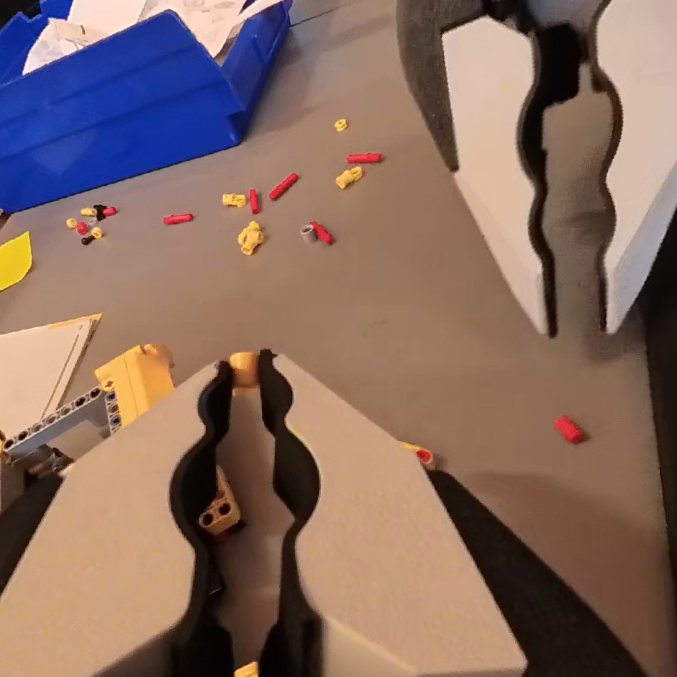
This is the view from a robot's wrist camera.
(1) From the camera, how far is the spot at x=54, y=593? A rough figure will do.
Solution: 7 centimeters
(2) For this image, is the spot at x=444, y=424 less than 10 centimeters away from the camera? Reply YES or NO.
Solution: NO
(3) Could you tell me how far apart the spot at x=416, y=521 and the spot at x=144, y=52 really are? A rough figure will do.
Solution: 41 centimeters
(4) Camera-wise, the spot at x=519, y=374 or the spot at x=534, y=240, which is closer?
Solution: The spot at x=534, y=240
(5) What's the 3D distance the spot at x=519, y=374 to the spot at x=444, y=424? A rough figure will do.
Solution: 4 centimeters
(6) How far does the camera sit from the spot at x=342, y=34? A rough figure will do.
Solution: 52 centimeters
(7) What's the range from the camera to the spot at x=144, y=52? A rough figure will do.
Solution: 40 centimeters
(8) What distance is the spot at x=416, y=521 from the camera at? A rough figure will do.
Solution: 9 centimeters
